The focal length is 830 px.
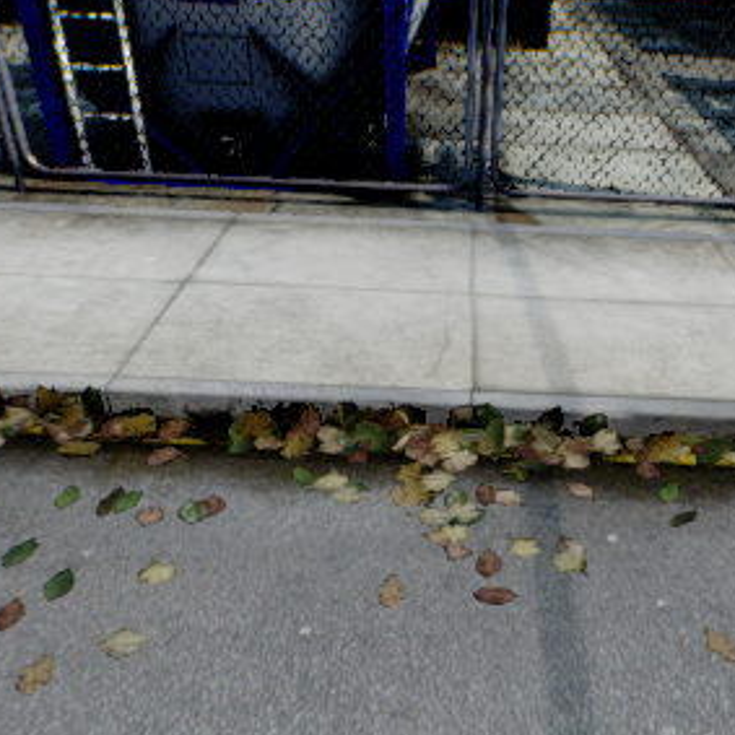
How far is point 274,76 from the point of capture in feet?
24.2

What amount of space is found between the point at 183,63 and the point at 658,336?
4.52 m

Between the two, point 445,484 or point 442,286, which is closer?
point 445,484

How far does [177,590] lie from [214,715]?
0.69 metres

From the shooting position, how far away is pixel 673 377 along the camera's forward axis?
4.47 meters

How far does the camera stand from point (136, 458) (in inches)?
166

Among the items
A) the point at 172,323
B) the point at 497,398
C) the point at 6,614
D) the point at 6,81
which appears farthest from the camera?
the point at 6,81

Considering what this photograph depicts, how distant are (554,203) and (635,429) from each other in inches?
143

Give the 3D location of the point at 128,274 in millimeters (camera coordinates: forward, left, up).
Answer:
(5908, 1537, 544)

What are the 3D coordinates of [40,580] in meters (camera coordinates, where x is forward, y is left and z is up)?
(3.41, 1.30, -0.88)

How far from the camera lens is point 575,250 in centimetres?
634

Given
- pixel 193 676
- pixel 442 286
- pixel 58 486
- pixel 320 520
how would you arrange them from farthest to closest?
1. pixel 442 286
2. pixel 58 486
3. pixel 320 520
4. pixel 193 676

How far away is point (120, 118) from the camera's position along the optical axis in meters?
7.26

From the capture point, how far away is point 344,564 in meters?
3.43

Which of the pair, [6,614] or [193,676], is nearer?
[193,676]

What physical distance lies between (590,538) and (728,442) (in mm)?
1122

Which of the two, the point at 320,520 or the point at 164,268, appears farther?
the point at 164,268

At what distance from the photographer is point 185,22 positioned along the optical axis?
6.90 metres

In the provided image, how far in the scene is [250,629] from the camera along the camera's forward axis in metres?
3.10

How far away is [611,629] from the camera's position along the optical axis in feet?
9.89

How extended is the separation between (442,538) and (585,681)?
0.96 meters

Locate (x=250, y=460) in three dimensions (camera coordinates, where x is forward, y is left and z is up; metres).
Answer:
(4.18, 0.56, -0.49)

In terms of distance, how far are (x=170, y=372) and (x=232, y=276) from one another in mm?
1408
